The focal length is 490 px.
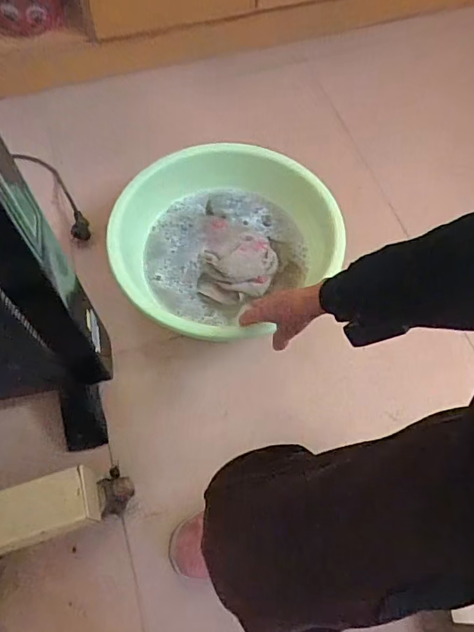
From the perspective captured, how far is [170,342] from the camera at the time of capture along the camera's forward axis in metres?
0.815

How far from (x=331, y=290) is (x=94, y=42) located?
36.78 inches

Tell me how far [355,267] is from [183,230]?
44.5 centimetres

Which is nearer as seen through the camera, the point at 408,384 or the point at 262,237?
the point at 408,384

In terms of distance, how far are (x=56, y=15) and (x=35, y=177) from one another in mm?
464

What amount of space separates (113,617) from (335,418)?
0.410 metres

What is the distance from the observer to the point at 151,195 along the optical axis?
2.925 feet

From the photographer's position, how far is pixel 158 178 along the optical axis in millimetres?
875

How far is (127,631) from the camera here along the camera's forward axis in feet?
2.031

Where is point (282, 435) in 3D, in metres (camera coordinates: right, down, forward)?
(0.071, 0.186, 0.769)

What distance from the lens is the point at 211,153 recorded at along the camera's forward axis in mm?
868

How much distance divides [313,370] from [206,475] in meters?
0.232

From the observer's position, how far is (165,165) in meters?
0.868

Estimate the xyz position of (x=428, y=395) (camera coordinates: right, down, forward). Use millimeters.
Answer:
(302, 125, 775)

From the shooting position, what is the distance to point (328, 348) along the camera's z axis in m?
0.787

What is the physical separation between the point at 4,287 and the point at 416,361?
0.606m

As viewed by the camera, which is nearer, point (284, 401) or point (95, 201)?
point (284, 401)

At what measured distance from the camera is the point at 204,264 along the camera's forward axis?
0.850m

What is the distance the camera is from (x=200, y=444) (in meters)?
0.748

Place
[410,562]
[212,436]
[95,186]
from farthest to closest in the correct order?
[95,186] > [212,436] > [410,562]

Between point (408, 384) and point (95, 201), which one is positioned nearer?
point (408, 384)

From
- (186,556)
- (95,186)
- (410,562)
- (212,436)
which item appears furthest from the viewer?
(95,186)

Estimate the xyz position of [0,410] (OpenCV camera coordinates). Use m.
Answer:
(-0.357, 0.143, 0.739)
